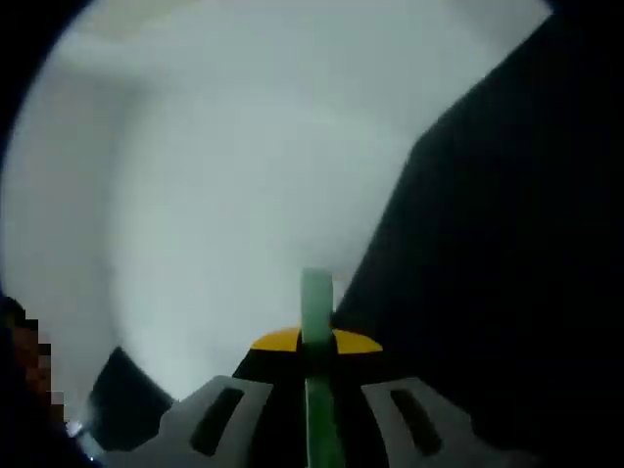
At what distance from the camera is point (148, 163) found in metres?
0.75

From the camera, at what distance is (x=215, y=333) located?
32.81 inches

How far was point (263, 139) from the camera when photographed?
0.66 m

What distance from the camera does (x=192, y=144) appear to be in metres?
0.70

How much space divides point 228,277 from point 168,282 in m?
0.39

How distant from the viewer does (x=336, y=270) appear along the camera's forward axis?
69.6cm

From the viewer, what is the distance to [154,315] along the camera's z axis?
0.90m

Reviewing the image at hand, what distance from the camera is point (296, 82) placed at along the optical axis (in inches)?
21.91

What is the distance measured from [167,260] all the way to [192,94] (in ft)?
2.59

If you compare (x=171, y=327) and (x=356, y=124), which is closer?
(x=356, y=124)

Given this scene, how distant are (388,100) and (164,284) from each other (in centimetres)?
124.1

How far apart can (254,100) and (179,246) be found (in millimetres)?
681

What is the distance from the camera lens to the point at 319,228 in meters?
0.68

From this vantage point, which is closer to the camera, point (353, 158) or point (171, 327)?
point (353, 158)

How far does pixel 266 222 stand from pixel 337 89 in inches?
20.04

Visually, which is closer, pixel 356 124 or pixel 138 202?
pixel 356 124

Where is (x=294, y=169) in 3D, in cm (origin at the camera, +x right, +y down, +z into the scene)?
(-5.9, -21.3, 66.3)

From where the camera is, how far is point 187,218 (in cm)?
75.4

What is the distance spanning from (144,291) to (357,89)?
141.3 cm

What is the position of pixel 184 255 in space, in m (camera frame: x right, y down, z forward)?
(-0.560, 0.092, 0.784)

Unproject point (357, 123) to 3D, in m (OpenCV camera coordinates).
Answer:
(0.148, -0.364, 0.604)
